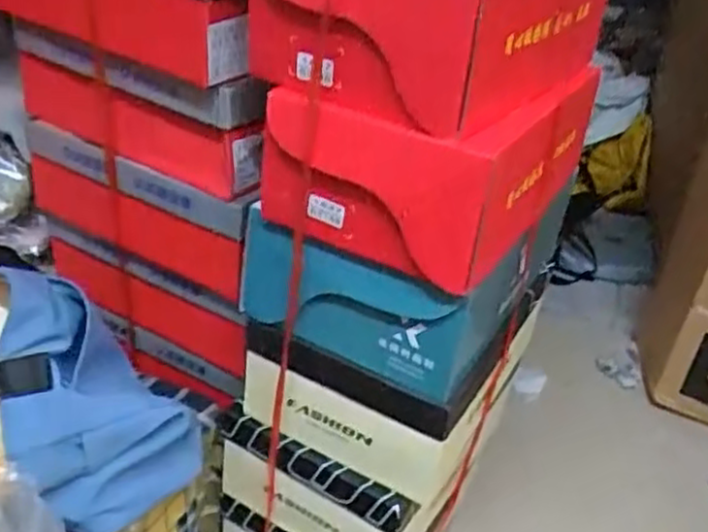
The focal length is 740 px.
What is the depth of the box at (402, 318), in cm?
73.0
